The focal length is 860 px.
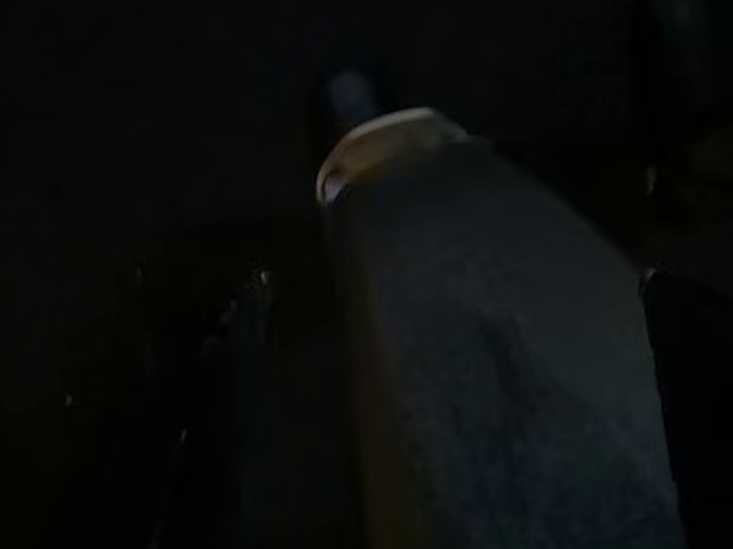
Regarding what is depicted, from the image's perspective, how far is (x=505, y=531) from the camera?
0.112 meters

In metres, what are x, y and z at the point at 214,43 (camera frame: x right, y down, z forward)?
(-0.106, -0.161, 0.595)

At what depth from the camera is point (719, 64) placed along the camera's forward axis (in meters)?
0.597

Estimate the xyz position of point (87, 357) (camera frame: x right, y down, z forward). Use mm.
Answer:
(-198, 58, 630)

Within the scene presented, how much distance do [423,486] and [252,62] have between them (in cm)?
51.3

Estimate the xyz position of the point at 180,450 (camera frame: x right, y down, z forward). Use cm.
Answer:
(-1.6, 1.5, 7.7)

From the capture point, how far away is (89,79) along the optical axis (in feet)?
1.953

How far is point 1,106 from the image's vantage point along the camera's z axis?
0.596 meters

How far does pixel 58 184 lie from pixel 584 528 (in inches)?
22.14

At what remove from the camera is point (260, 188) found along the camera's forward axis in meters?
0.611

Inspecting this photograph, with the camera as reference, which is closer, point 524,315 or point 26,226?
point 524,315

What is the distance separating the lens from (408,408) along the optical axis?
0.137 meters

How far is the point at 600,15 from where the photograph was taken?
0.597 m

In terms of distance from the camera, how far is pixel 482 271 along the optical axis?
16.0cm

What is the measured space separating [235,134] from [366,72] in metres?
0.102

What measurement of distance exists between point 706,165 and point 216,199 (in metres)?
0.328

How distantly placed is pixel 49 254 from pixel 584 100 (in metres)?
0.394

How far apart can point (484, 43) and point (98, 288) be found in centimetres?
32.5

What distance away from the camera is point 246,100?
0.602 m

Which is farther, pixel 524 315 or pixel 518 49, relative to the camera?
pixel 518 49
